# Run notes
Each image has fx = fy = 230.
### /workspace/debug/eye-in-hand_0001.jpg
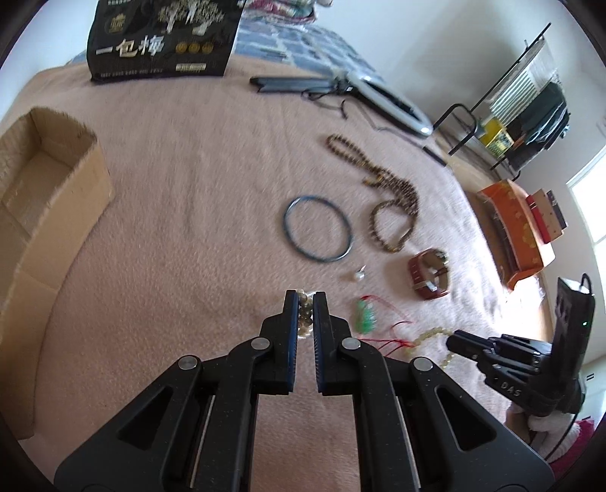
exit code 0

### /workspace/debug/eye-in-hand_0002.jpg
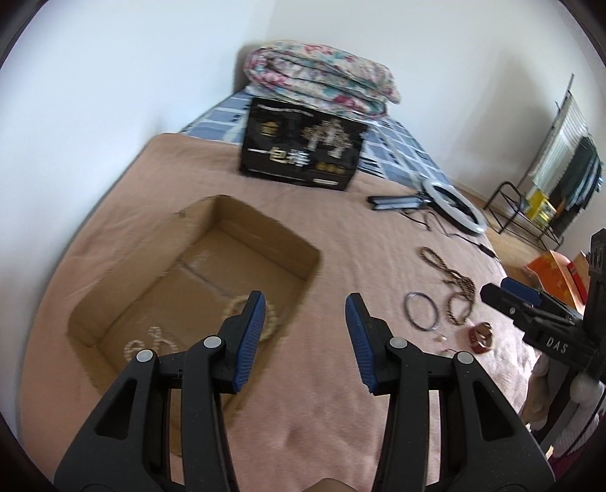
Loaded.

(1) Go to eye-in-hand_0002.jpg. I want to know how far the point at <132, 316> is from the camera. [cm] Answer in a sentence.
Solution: The scene depth at the point at <132, 316> is 20.1 cm.
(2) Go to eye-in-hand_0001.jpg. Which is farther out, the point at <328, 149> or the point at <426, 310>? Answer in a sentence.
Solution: Looking at the point at <328, 149> and the point at <426, 310>, the one further back is the point at <328, 149>.
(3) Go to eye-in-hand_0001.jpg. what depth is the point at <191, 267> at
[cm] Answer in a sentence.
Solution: The point at <191, 267> sits 15.5 cm from the camera.
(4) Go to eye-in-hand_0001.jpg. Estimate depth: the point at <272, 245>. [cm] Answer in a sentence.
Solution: The point at <272, 245> is at a depth of 18.9 cm.
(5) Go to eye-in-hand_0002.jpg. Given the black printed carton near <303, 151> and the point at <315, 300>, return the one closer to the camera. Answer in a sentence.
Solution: In the depth comparison of the black printed carton near <303, 151> and the point at <315, 300>, the closer one is the point at <315, 300>.
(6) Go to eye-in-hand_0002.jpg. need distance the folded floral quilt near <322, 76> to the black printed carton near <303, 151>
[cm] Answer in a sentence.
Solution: In the real scene, the folded floral quilt near <322, 76> and the black printed carton near <303, 151> are separated by 73.4 cm, point to point.
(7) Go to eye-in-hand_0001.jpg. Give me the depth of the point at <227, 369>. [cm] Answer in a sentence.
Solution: The point at <227, 369> sits 6.3 cm from the camera.
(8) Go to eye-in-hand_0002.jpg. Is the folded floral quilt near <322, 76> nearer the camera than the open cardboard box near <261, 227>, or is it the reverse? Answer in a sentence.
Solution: Comparing the folded floral quilt near <322, 76> with the open cardboard box near <261, 227>, the nearer to the camera is the open cardboard box.
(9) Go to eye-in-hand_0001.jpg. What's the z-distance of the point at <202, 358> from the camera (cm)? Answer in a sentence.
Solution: Seen from the camera, the point at <202, 358> lies at a depth of 12.9 cm.
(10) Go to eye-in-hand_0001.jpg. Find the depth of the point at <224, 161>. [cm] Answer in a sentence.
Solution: From the lens, the point at <224, 161> is about 21.0 cm away.
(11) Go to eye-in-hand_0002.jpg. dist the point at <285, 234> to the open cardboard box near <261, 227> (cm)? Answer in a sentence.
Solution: The 3D distance between the point at <285, 234> and the open cardboard box near <261, 227> comes to 3.4 cm.
